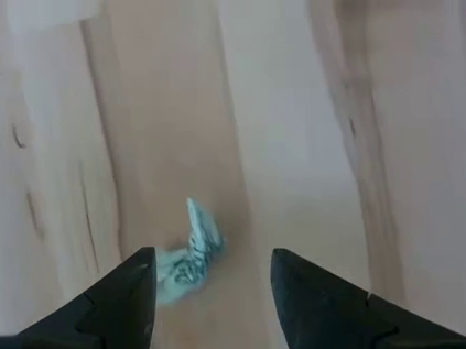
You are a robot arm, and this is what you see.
Query: fingertips to the lone crumpled packet at column 196, row 244 under 1 cm?
Result: no
